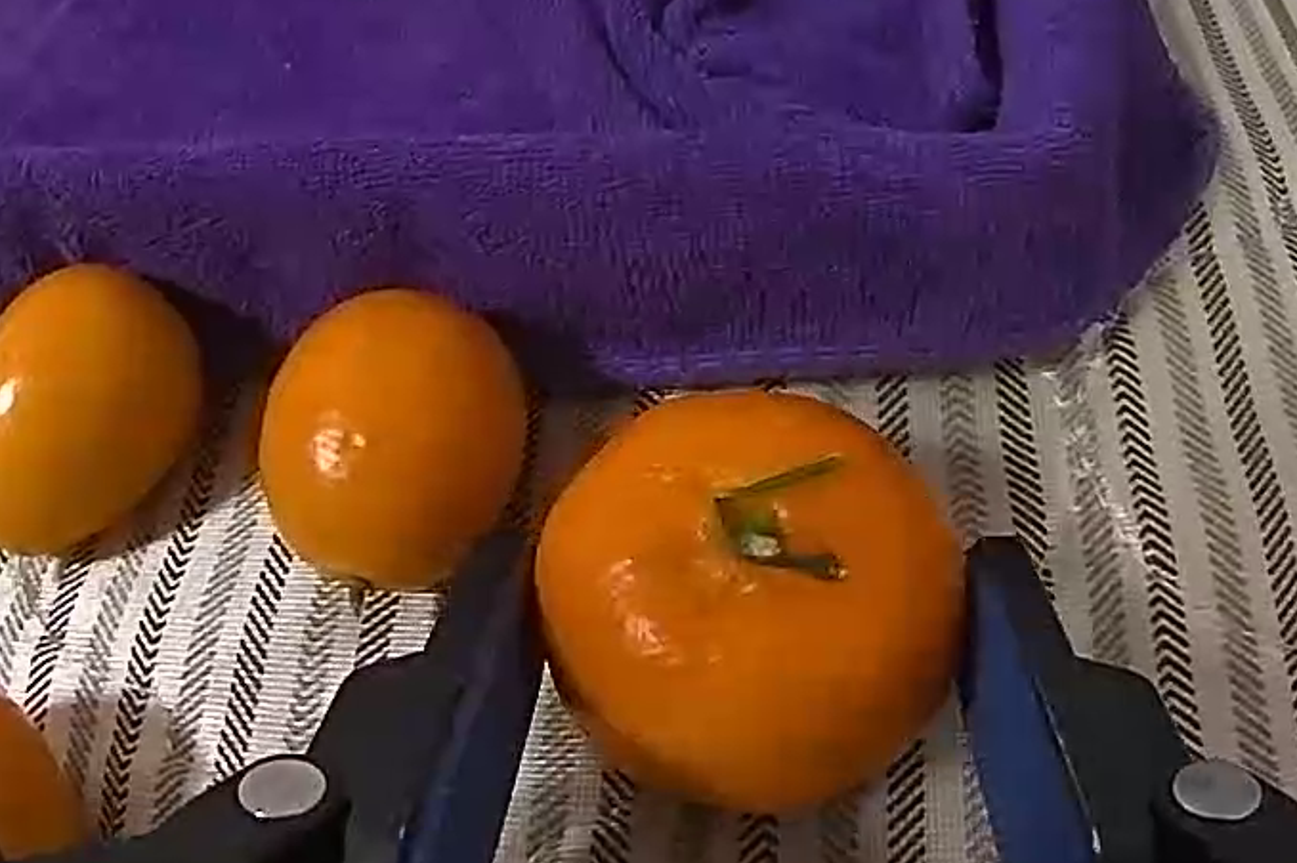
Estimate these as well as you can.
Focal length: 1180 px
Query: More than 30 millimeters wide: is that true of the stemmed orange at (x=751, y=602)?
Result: Yes.
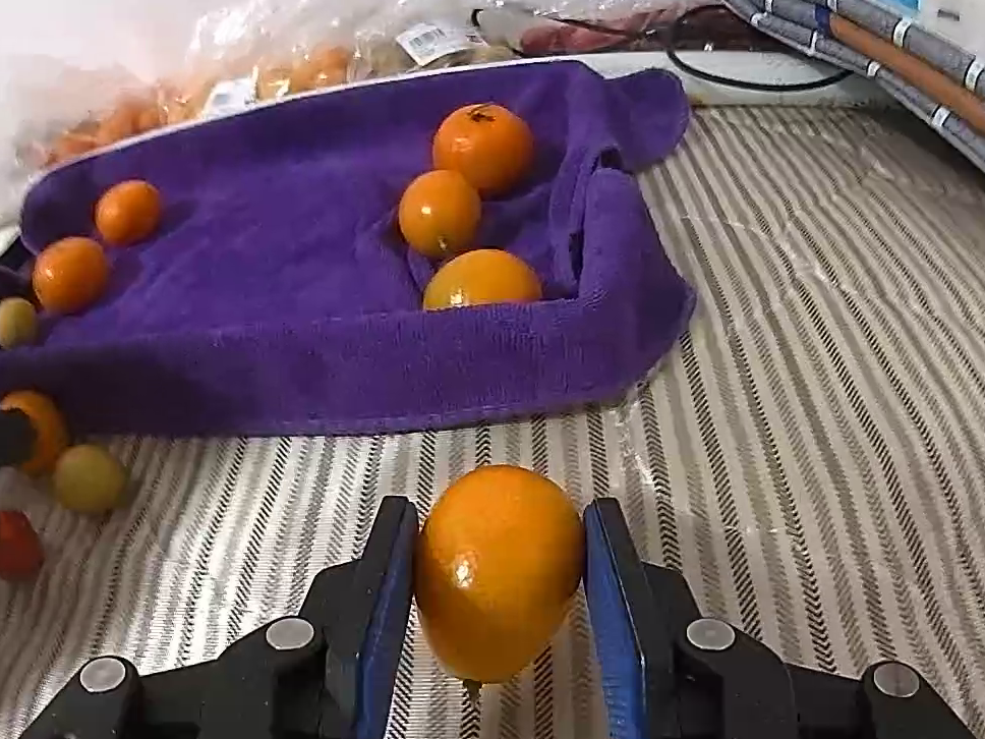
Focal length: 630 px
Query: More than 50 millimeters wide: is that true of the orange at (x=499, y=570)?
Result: No.
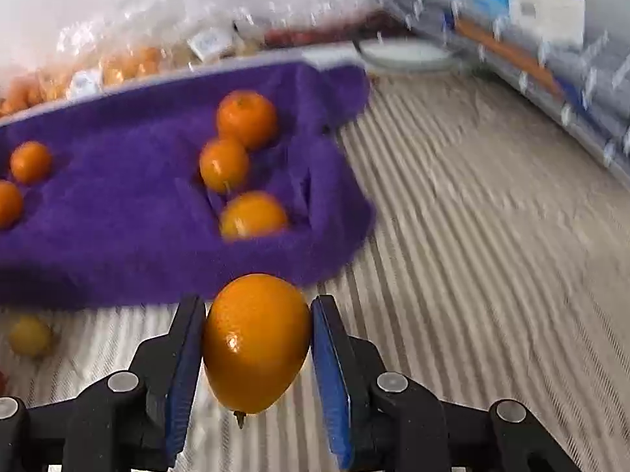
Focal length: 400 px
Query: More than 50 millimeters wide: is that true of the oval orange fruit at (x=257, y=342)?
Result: No.
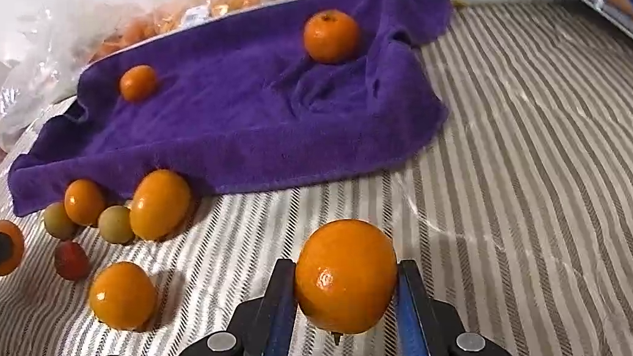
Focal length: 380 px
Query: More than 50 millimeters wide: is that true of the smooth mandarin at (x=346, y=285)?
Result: No.
